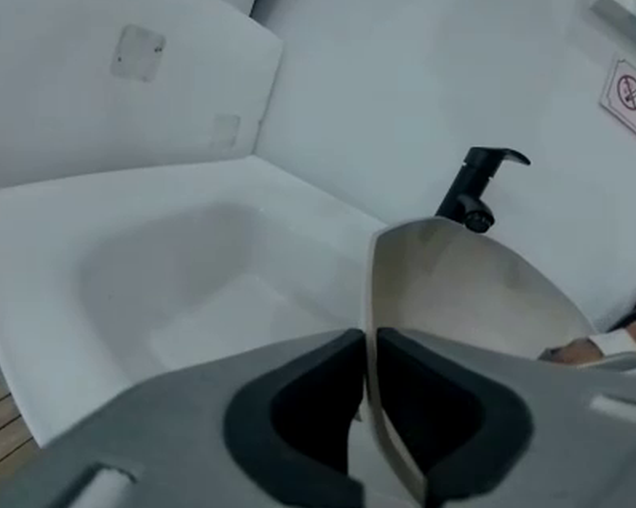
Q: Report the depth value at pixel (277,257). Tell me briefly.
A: The scene depth at pixel (277,257) is 32.0cm.
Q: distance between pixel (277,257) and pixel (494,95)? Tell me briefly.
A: The distance of pixel (277,257) from pixel (494,95) is about 40.8cm.
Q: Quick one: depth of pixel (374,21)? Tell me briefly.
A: The distance from the camera to pixel (374,21) is 28.2cm.
